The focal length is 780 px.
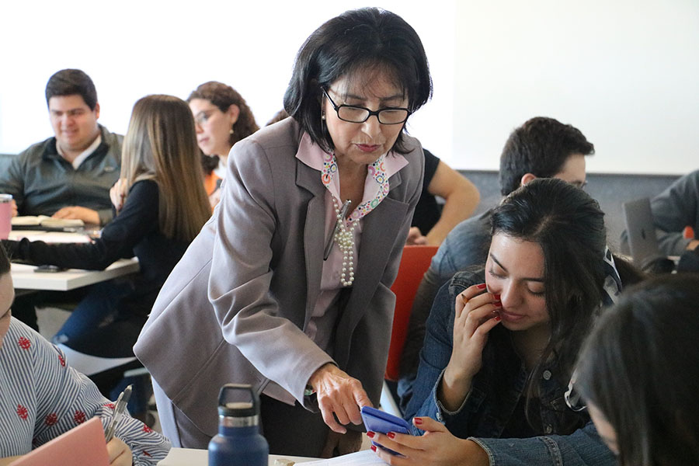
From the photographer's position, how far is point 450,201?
10.4 feet

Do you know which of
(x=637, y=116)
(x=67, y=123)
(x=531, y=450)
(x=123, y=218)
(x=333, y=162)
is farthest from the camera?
(x=637, y=116)

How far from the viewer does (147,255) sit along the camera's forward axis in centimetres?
292

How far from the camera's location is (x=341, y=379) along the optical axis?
1247 mm

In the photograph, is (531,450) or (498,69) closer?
(531,450)

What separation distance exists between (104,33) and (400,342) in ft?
12.3

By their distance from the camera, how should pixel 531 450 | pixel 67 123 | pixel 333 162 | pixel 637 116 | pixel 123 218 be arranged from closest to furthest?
pixel 531 450 → pixel 333 162 → pixel 123 218 → pixel 67 123 → pixel 637 116

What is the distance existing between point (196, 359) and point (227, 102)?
7.65ft

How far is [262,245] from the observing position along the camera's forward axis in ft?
4.65

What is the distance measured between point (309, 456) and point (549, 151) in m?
1.24

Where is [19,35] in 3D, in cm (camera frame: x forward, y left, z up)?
(510, 217, 130)

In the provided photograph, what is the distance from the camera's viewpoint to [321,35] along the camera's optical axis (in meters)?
1.41

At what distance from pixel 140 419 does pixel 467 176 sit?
2.70 meters

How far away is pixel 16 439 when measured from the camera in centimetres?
125

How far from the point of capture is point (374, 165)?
61.5 inches

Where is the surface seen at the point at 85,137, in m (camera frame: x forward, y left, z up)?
(3.86, 1.31, 0.48)

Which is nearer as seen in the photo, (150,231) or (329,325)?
(329,325)

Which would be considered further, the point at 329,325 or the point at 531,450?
the point at 329,325

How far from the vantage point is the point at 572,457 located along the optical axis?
127 cm

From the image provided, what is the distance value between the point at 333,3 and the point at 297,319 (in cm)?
374

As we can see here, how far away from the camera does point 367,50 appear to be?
1.36m

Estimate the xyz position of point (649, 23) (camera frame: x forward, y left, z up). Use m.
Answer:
(4.64, -1.80, 1.25)

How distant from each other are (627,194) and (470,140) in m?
1.02
